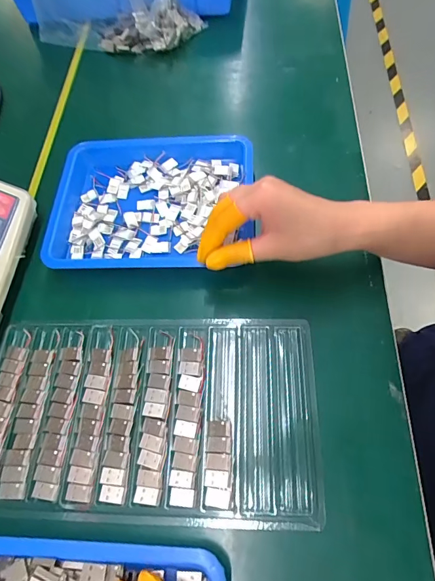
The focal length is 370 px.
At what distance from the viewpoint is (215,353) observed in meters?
0.34

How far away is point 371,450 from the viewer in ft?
0.98

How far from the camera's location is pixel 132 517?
0.29 metres

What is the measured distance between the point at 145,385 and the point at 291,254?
0.563 feet

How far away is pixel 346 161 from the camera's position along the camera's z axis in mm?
429

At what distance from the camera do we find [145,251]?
393 millimetres

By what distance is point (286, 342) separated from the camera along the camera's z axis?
0.34 meters

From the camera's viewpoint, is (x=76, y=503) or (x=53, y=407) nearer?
(x=76, y=503)

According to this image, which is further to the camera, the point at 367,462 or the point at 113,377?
the point at 113,377

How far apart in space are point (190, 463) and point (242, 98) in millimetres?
430

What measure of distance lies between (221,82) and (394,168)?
1.16 meters

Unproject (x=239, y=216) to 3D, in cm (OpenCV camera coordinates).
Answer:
(1.8, -6.0, 30.2)

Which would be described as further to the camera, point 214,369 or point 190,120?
point 190,120

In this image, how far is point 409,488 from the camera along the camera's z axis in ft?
0.92

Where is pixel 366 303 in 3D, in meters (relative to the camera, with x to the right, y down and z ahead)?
(0.144, 0.012, 0.358)

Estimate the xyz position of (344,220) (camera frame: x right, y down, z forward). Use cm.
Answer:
(10.3, -5.7, 30.0)

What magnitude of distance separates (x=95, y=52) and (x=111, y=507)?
23.85 inches

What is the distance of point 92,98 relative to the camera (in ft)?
1.92

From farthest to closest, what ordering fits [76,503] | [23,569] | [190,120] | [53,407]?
1. [190,120]
2. [53,407]
3. [76,503]
4. [23,569]

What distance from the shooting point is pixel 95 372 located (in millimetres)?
336

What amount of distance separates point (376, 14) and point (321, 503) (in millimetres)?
2125

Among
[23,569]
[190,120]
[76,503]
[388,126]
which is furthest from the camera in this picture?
[388,126]

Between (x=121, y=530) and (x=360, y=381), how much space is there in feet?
0.76
